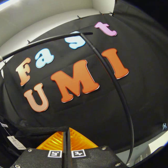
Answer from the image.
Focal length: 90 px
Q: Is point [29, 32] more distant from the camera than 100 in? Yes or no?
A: No.
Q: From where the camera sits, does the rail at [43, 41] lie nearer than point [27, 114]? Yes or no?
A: Yes.
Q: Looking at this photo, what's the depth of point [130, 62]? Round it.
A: The distance between the lens and point [130, 62] is 0.67 m.
